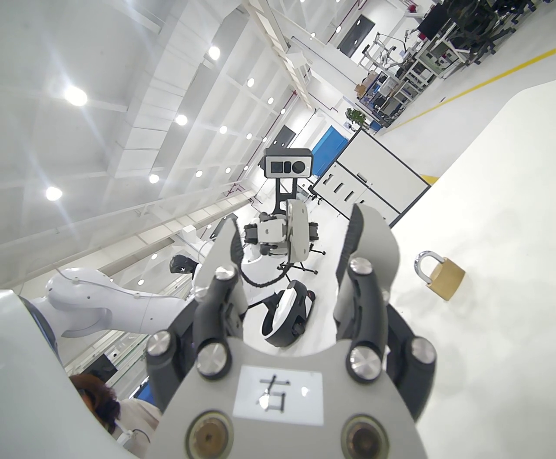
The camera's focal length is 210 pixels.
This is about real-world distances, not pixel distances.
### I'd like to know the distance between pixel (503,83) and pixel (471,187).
About 2.91m.

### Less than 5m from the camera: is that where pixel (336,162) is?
Yes.

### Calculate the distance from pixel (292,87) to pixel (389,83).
About 2.55m.

